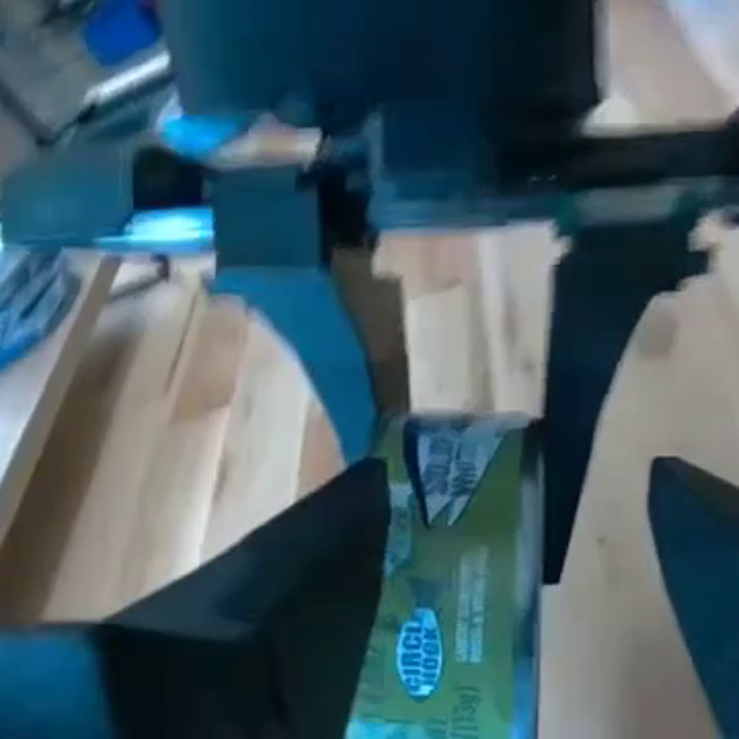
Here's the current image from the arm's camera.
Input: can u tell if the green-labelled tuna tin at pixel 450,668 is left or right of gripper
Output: Left
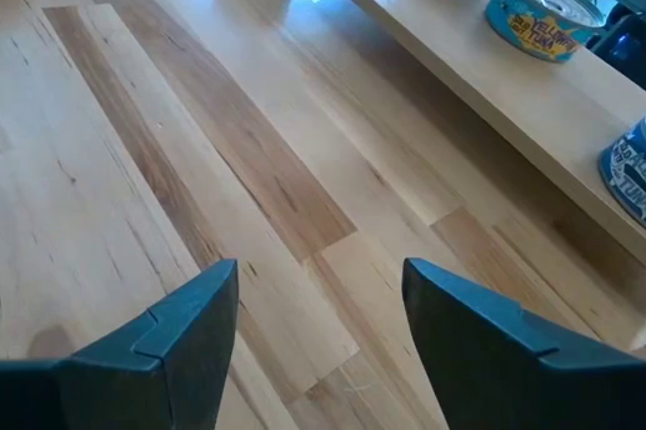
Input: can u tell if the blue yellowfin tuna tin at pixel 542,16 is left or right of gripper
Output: Right
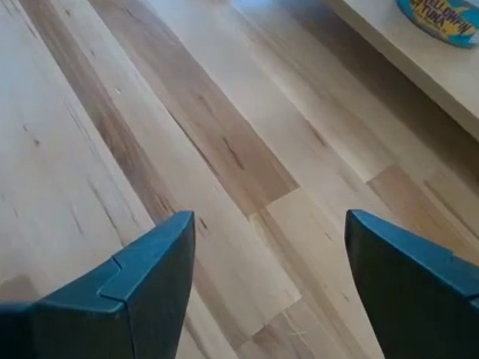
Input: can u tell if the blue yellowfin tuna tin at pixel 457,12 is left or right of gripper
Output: Right
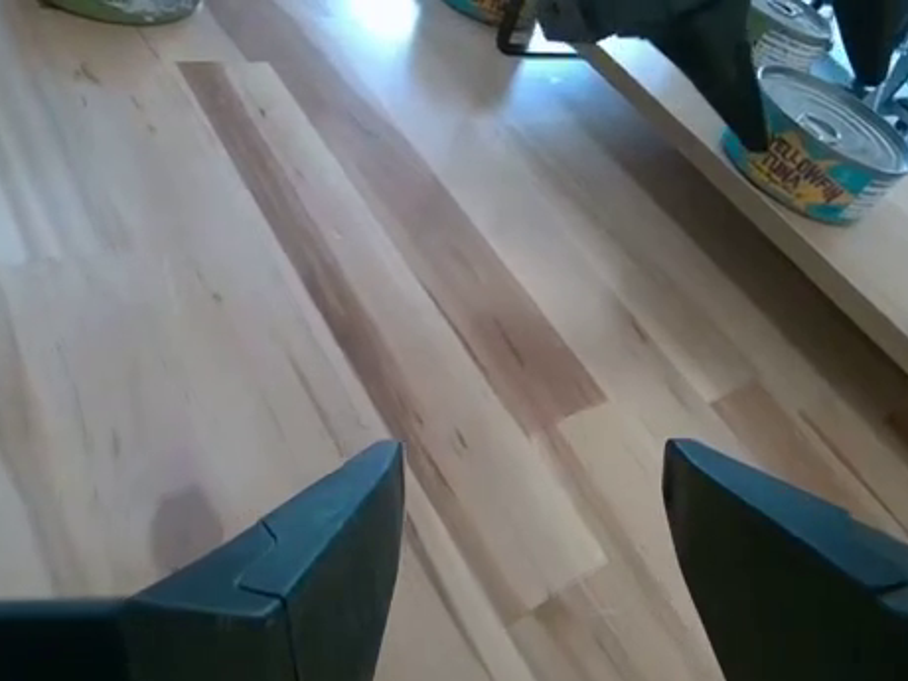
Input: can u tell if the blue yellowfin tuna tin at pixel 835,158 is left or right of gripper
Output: Right
